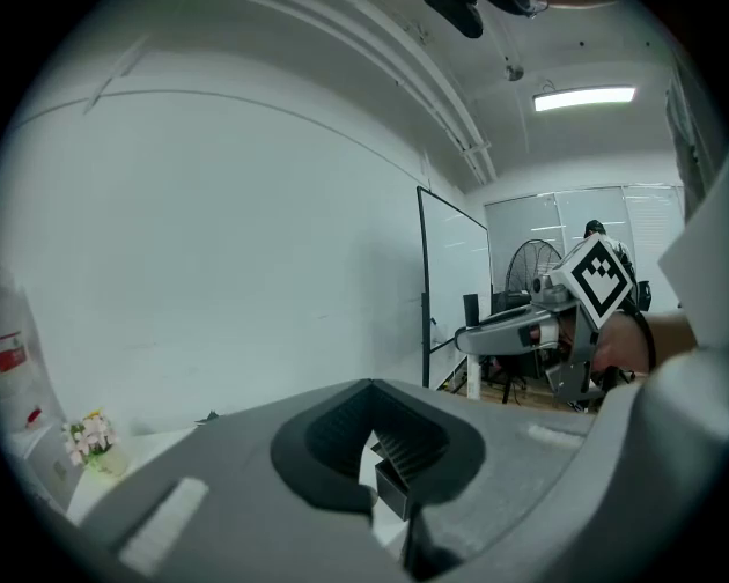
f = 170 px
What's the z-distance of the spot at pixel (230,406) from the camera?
~48.8 cm
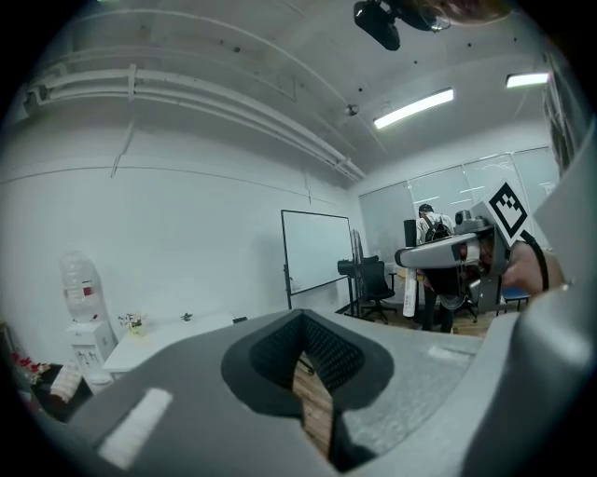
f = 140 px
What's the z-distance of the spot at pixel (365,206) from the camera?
~274.7 cm
